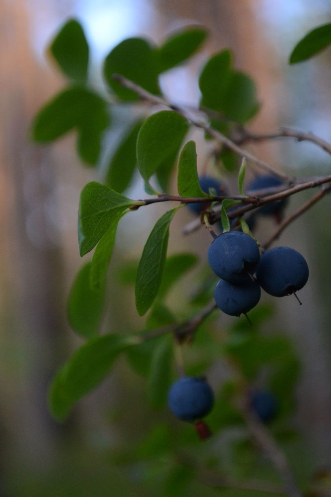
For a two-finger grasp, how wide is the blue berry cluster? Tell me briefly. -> roughly 1.6 centimeters
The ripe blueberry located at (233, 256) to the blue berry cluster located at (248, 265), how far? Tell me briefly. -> Around 0.4 centimeters.
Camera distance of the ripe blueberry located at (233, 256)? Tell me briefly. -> 10.2 centimeters.
